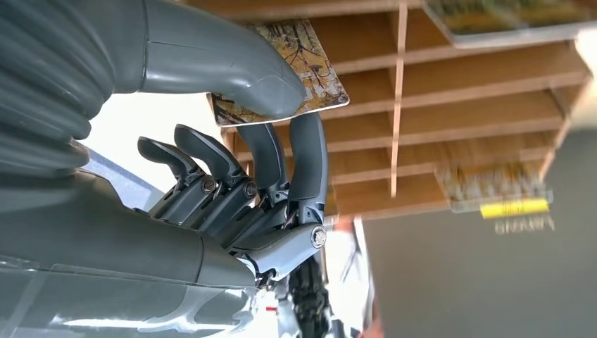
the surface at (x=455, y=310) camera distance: 29 cm
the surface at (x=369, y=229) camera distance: 36 cm
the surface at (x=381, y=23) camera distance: 16 cm
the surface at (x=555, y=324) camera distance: 27 cm
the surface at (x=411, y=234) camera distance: 35 cm
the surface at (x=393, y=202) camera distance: 21 cm
